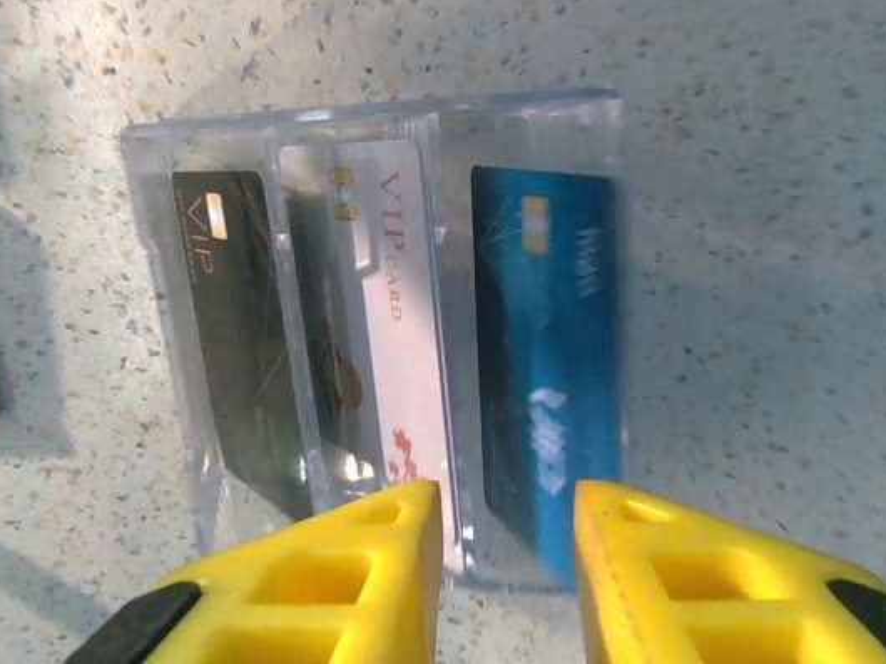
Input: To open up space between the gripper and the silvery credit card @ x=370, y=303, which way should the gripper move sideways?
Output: right
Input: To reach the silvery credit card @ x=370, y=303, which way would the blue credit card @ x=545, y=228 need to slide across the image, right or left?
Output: left
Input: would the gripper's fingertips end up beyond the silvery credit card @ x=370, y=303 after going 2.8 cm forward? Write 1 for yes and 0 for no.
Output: 0
